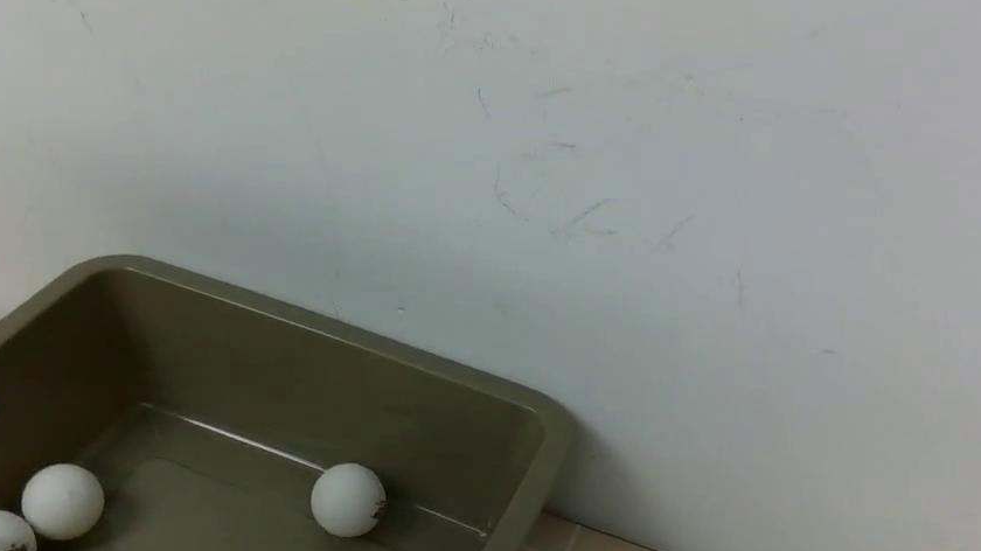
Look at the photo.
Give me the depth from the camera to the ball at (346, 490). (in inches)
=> 22.3 in
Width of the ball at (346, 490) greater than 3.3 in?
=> Nope
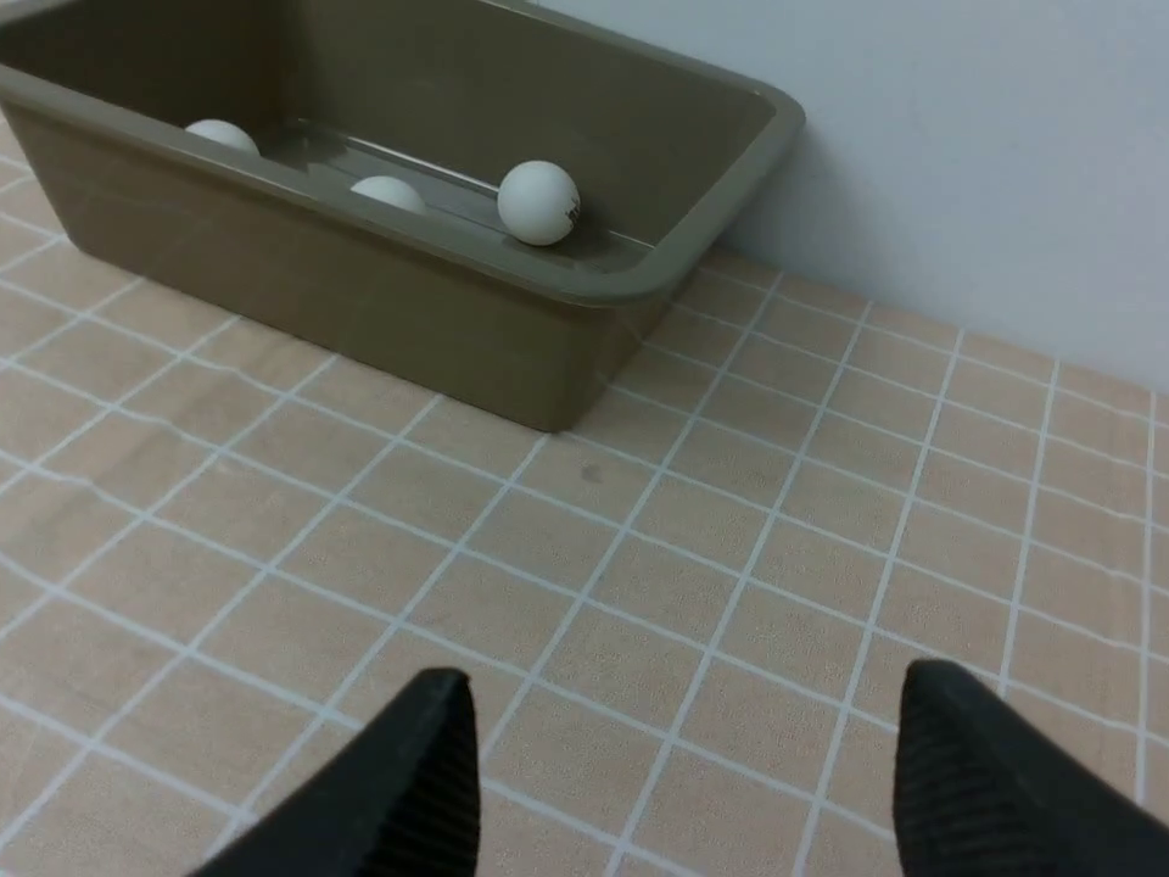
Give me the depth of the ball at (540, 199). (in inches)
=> 20.8 in
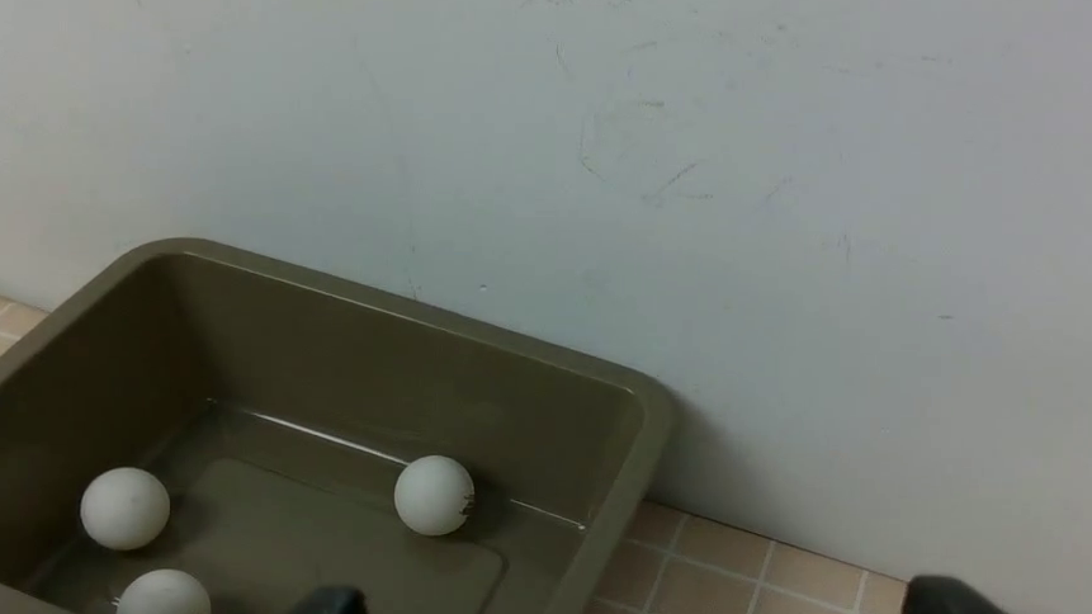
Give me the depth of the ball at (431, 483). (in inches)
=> 22.4 in
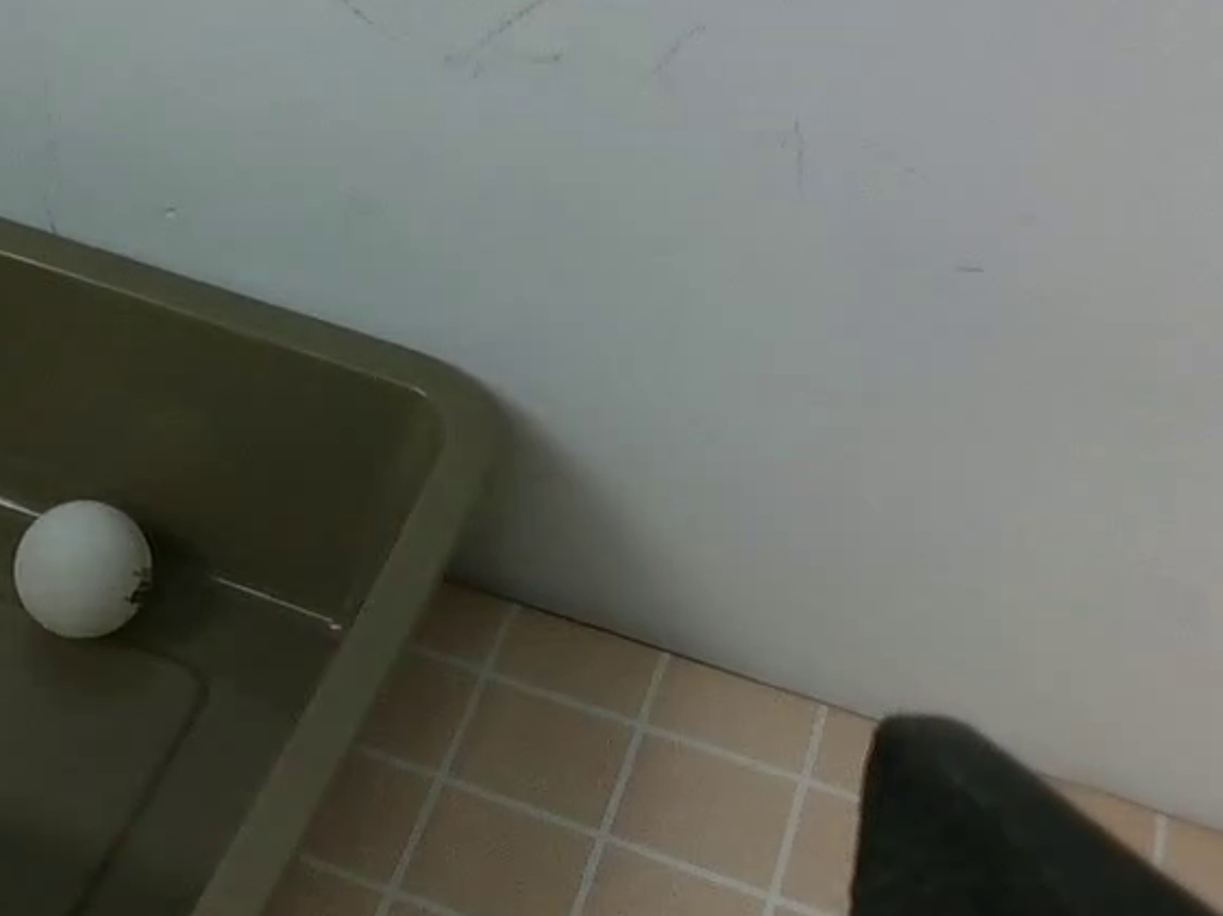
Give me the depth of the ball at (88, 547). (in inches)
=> 22.3 in
